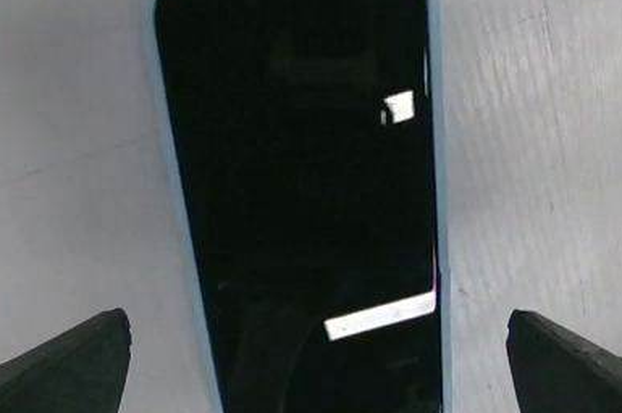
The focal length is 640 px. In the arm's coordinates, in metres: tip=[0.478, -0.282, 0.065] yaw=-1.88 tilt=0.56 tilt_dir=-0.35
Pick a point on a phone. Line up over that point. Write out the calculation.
Phone: pixel (298, 200)
Where the gripper would land: (316, 262)
Error right in the image ≈ -0.005 m
Error up in the image ≈ 0.019 m
Image right, in the arm's axes = (cos(yaw), sin(yaw)) = (cos(-1.88), sin(-1.88)) = (-0.304, -0.953)
Image up, in the arm's axes = (-sin(yaw), cos(yaw)) = (0.953, -0.304)
Move = error right × image right + error up × image up = -0.005 × (-0.304, -0.953) + 0.019 × (0.953, -0.304) = (0.020, -0.001) m
Goal = tip + move = (0.478, -0.282) + (0.020, -0.001) = (0.498, -0.283) m
Length of the move = √(0.020² + (-0.001)²) = 0.02002 m
Lined up before moving (within 0.02 m)? 0.02002 ≥ 0.02, so no
